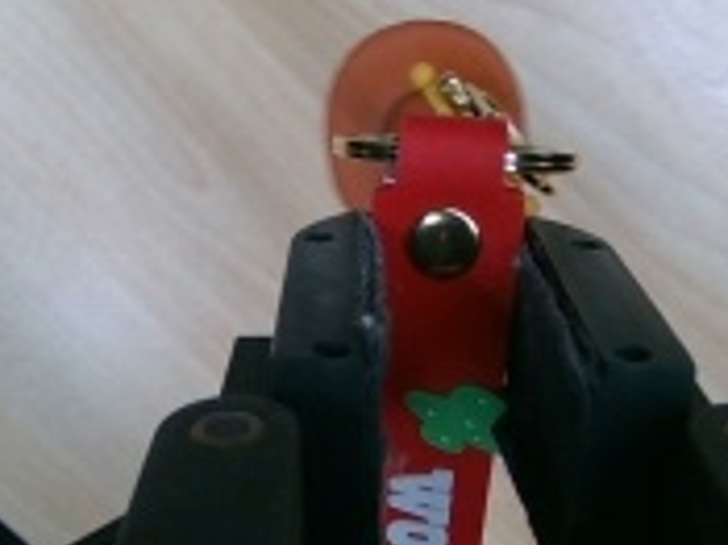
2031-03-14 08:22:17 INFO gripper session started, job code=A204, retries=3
**Quick one: depth of the spot at (339,397)?**
8 cm

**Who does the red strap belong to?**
The photo can't tell me that.

**If you measured straight from the spot at (210,426) to the red keychain strap at pixel (438,388) with a ruler, what would you get?**
4 cm

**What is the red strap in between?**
The red strap is between the two dark gripper jaws.

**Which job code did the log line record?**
A204

**Which is the more distant of the spot at (334,205) and the spot at (472,388)?**
the spot at (334,205)

**What distance separates the red keychain strap at pixel (438,388) from the camera?**
10 cm

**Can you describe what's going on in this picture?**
A dark gripper is holding a red strap with a metal stud, a green shape and pale lettering on it. Metal hardware and a rounded orange-brown piece are at the strap's far end. Behind it all is a pale surface with a wood-like grain.

